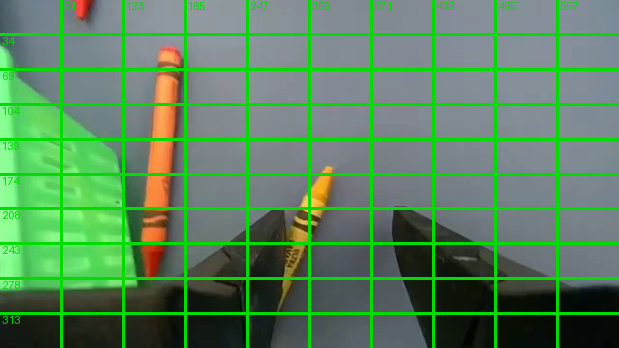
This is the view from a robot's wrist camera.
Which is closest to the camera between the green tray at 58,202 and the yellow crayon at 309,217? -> the green tray
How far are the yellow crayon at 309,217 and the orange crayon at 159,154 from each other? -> 0.065 metres
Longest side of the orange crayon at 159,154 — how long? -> 0.093 metres
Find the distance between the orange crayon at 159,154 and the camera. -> 0.124 metres
